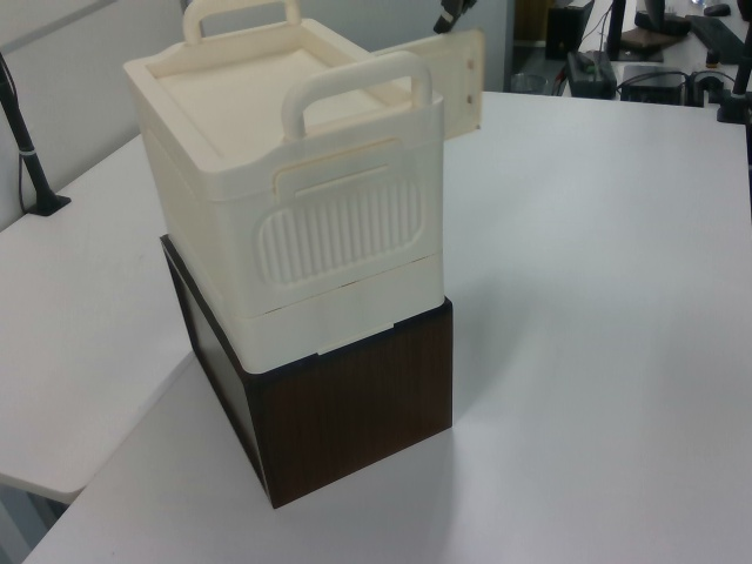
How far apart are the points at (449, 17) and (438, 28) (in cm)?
2.4
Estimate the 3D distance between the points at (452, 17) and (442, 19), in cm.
1.6
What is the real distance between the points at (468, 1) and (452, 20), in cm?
3.9
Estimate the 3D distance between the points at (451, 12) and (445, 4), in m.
0.021
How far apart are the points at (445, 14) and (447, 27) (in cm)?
2.0
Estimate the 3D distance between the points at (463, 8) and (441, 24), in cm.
3.9
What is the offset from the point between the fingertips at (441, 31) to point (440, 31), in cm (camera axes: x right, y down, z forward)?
-0.2, 0.2, -0.6
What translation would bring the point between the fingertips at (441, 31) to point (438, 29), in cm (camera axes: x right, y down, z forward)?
-0.4, 0.0, -0.6
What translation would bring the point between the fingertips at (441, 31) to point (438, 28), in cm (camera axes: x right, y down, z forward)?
-0.4, 0.1, -1.3
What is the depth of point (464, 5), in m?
0.982
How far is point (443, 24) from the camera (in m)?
1.008
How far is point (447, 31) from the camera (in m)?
1.018
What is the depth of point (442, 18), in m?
1.005
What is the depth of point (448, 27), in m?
1.015
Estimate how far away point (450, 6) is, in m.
0.973
